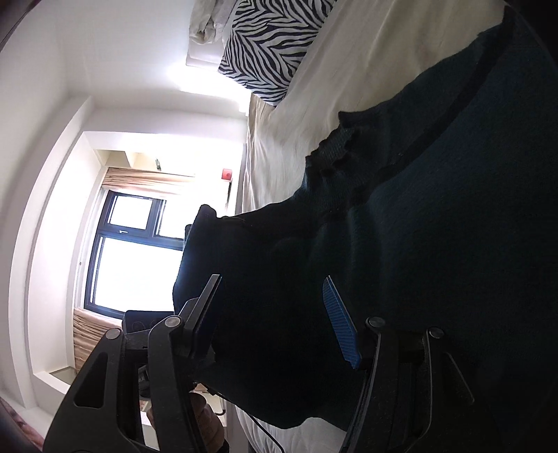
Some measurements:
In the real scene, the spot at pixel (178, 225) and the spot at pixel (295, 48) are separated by 272.1 centimeters, point to point.
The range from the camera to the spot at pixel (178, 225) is 272.9 centimeters.
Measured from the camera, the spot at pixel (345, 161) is 21.8 centimeters away.
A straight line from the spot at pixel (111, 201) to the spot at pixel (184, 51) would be 226.9 centimeters long.
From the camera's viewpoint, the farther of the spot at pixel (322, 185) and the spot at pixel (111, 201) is the spot at pixel (111, 201).
